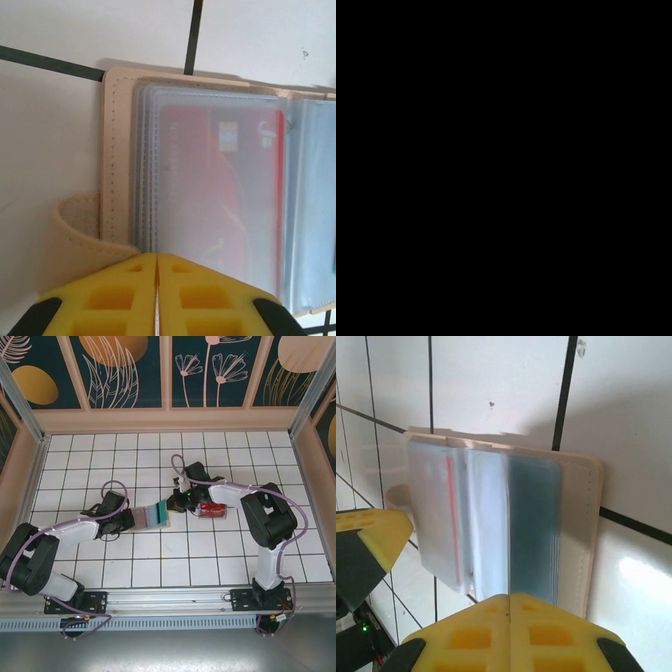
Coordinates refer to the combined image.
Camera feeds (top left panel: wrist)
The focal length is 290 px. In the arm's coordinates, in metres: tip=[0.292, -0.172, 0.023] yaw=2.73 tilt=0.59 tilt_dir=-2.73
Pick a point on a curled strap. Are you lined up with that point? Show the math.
Curled strap: at (77, 225)
Where the gripper would land: (141, 252)
Offset right in the picture ≈ -0.023 m
Offset up in the picture ≈ 0.013 m
Picture right, in the arm's axes = (cos(yaw), sin(yaw)) = (cos(2.73), sin(2.73)) = (-0.916, 0.400)
Picture up, in the arm's axes = (-sin(yaw), cos(yaw)) = (-0.400, -0.916)
Move = offset right × picture right + offset up × picture up = -0.023 × (-0.916, 0.400) + 0.013 × (-0.400, -0.916) = (0.016, -0.021) m
New position = tip + move = (0.292, -0.172) + (0.016, -0.021) = (0.308, -0.193) m
Length of the move = √(0.016² + (-0.021)²) = 0.026 m
Lined up (within 0.02 m)? 0.026 ≥ 0.02, so no
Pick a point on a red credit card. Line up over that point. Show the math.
Red credit card: at (221, 173)
Where the gripper would land: (141, 252)
Offset right in the picture ≈ 0.029 m
Offset up in the picture ≈ 0.028 m
Picture right, in the arm's axes = (cos(yaw), sin(yaw)) = (cos(2.73), sin(2.73)) = (-0.916, 0.400)
Picture up, in the arm's axes = (-sin(yaw), cos(yaw)) = (-0.400, -0.916)
Move = offset right × picture right + offset up × picture up = 0.029 × (-0.916, 0.400) + 0.028 × (-0.400, -0.916) = (-0.038, -0.014) m
New position = tip + move = (0.292, -0.172) + (-0.038, -0.014) = (0.254, -0.186) m
Length of the move = √((-0.038)² + (-0.014)²) = 0.040 m
Lined up already (within 0.02 m)? 0.040 ≥ 0.02, so no
